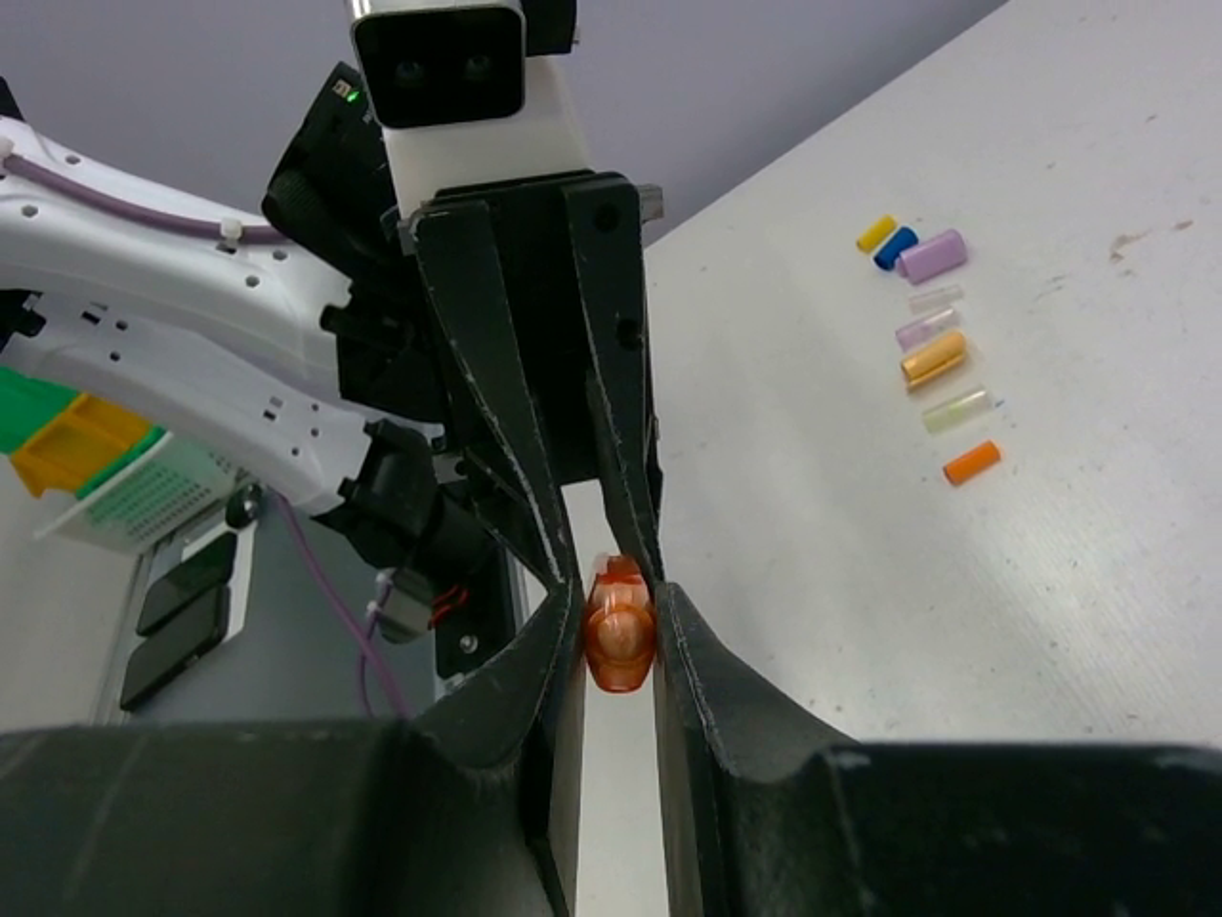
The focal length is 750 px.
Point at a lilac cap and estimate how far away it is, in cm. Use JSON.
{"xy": [944, 253], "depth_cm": 51.0}
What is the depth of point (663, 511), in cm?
54.4
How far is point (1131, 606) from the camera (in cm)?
35.6
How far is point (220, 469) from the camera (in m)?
0.869
